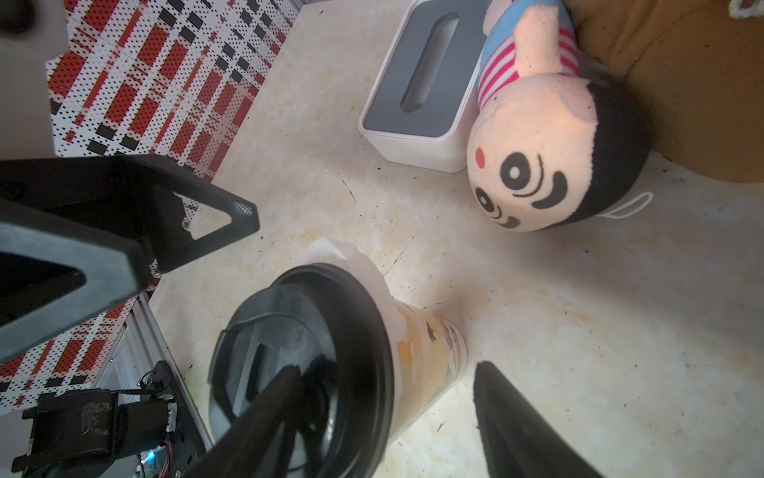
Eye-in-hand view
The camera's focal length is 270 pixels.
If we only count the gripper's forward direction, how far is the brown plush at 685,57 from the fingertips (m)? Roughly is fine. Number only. 0.12
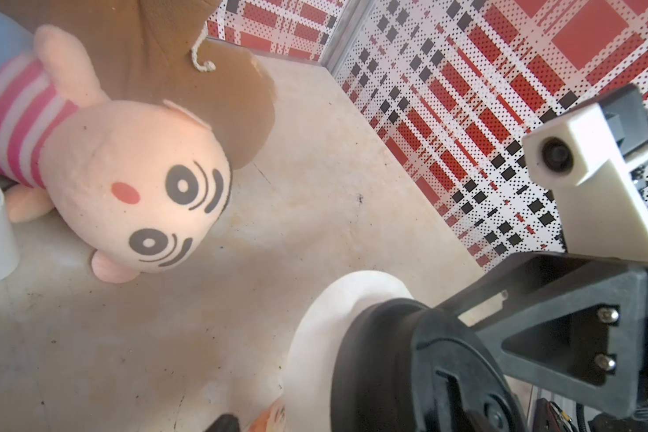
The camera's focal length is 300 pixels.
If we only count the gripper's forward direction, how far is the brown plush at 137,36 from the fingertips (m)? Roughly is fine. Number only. 0.21
